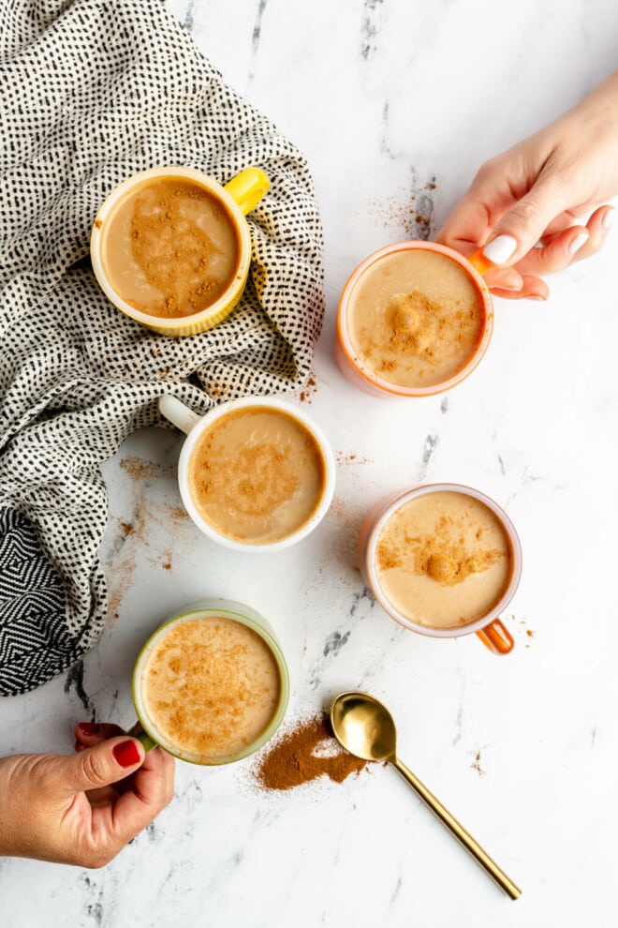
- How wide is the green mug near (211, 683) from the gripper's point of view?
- 8.8 centimeters
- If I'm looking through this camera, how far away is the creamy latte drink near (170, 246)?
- 60.4 centimeters
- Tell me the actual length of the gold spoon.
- 16.3 centimeters
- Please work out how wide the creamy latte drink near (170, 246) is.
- 7.7 centimeters
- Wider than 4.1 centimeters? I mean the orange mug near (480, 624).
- yep
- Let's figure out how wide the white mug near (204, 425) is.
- 8.5 centimeters
